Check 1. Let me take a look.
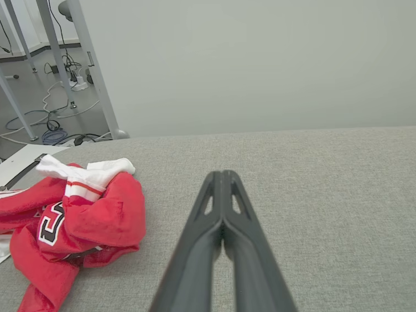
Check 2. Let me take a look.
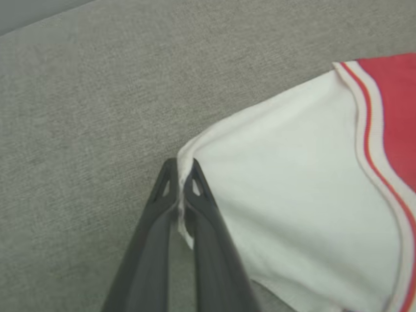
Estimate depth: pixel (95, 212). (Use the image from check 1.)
21.4 cm.

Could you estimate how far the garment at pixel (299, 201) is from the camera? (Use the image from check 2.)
12.9 cm.

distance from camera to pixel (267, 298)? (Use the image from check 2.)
12.5 cm.

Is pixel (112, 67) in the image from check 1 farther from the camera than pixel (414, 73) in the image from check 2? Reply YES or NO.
YES.

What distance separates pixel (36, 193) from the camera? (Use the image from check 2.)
12.2 cm.

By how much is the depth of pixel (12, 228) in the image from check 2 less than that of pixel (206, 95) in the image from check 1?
56.3 cm.

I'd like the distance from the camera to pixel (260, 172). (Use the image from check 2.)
13.1 cm.

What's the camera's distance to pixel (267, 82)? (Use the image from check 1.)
64.7 cm.

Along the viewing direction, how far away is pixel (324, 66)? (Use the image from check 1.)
61.2 cm.

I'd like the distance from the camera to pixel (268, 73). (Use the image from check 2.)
15.9 cm.

